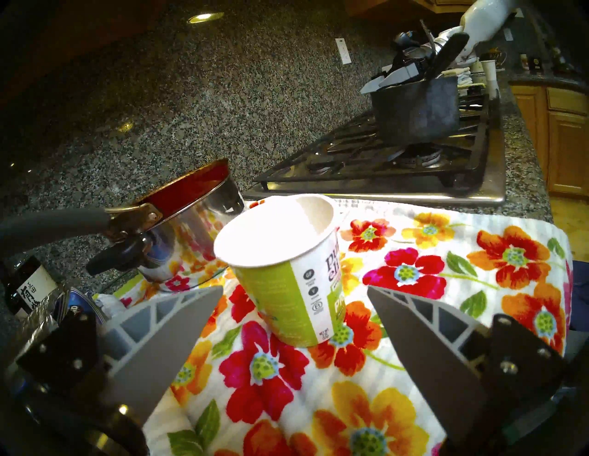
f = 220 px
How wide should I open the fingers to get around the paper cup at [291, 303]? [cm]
Something like 6.5 cm.
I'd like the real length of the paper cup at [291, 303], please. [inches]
About 4.5 in, I think.
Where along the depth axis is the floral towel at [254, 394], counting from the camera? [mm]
It's about 147 mm away.
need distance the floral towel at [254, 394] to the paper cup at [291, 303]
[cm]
8.0 cm
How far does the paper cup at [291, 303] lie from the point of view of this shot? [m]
About 0.133 m from the camera.
